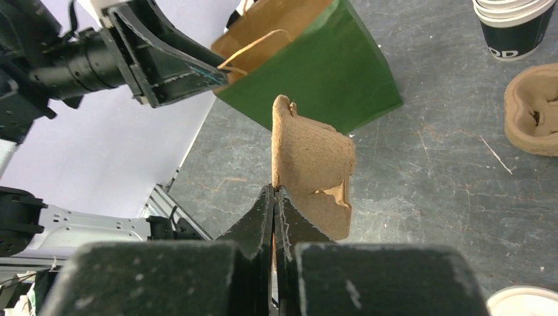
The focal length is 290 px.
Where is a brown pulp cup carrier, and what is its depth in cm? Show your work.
Position in the image: (532, 90)
Endpoints: (531, 68), (531, 153)
Size in the image = 153 − 68 = 85 px
True size ≈ 10.7 cm
Depth = focal length × true size ÷ size in the image = 290 × 10.7 ÷ 85 = 36.5 cm
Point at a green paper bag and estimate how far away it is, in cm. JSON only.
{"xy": [318, 62], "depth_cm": 39.8}
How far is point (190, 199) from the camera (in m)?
0.808
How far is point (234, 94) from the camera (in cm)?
43.7
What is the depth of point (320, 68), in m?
0.407
